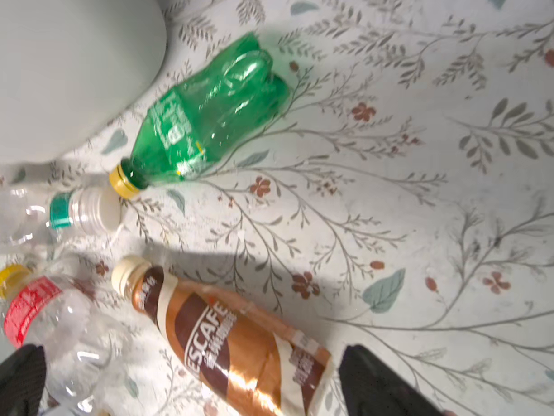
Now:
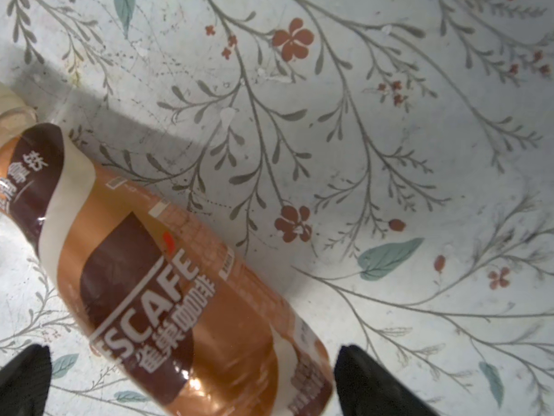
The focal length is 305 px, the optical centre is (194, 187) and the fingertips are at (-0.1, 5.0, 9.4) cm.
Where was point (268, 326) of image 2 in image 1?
[272, 333]
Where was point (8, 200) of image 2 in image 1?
[143, 302]
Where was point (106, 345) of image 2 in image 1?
[190, 359]
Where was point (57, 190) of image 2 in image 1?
[161, 291]
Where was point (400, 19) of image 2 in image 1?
[311, 155]
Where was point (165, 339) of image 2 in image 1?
[215, 346]
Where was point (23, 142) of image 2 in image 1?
[146, 274]
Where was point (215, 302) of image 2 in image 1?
[237, 324]
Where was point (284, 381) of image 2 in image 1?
[284, 361]
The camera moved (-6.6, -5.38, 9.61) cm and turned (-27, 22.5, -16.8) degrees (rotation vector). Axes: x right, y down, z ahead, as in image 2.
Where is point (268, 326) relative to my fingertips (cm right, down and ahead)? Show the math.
Match in image 1: (272, 333)
Lens distortion: small
Corrected for the turn = (272, 333) rotated by (27, -22.5, 16.8) degrees = (127, 177)
Parallax in y = 177 - 326 = -149 px
Pixels from centre = 177 - 187 = -10 px
Depth = (focal length * move down - pixels from centre * move ahead) / parallax = (305 * (-5.38) - (-10) * 9.61) / (-149) = (-1640.9 - (-96.1)) / (-149) = -1544.8 / (-149) = 10.4 cm
Right of the camera ≈ 2.5 cm
Down from the camera ≈ 4.4 cm
Offset = (right, down, depth) - fingertips = (2.5, 4.4, 10.4) - (-0.1, 5.0, 9.4) = (2.6, -0.6, 1.0) cm
Between the fingers? maybe
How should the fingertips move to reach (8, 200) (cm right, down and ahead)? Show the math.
Match in image 1: (143, 302)
Lens distortion: small, but non-square pixels can throw off triangulation
Estimated depth ≈ 10.3 cm
Right of the camera = (x - centre x) * depth / focal length = (8 - 194) * 10.3 / 305 = -6.3 cm
Down from the camera = (y - centre y) * depth / focal length = (200 - 187) * 10.3 / 305 = 0.4 cm
Offset = (right, down, depth) - fingertips = (-6.3, 0.4, 10.3) - (-0.1, 5.0, 9.4) = (-6.2, -4.6, 0.9) cm
Between the fingers? no
